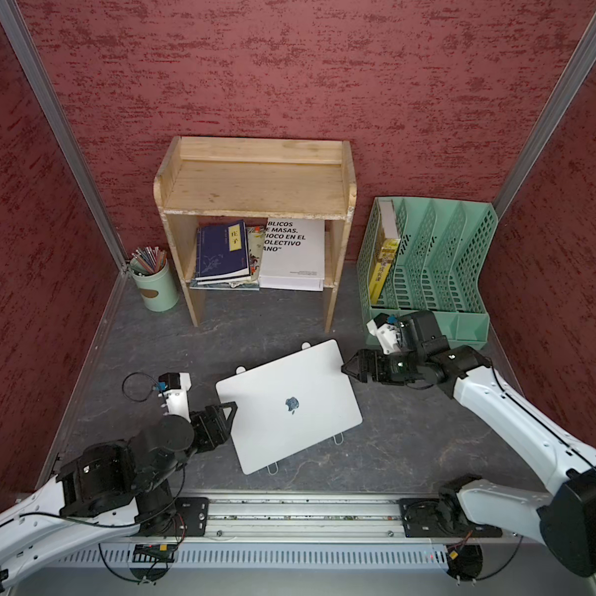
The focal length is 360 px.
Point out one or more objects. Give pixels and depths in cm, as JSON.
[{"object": "metal base rail", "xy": [189, 531], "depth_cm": 73.5}, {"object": "yellow book", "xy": [377, 289], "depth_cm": 106.5}, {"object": "green pencil cup", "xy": [163, 296], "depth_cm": 106.7}]
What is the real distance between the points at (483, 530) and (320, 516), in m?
0.33
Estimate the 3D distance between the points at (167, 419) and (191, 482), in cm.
36.7
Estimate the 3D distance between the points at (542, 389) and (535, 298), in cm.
23.4
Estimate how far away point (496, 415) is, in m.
0.51
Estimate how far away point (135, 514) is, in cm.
62.8
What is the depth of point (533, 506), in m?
0.50
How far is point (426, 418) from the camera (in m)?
0.91
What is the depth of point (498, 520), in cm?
56.8
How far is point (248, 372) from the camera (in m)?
0.81
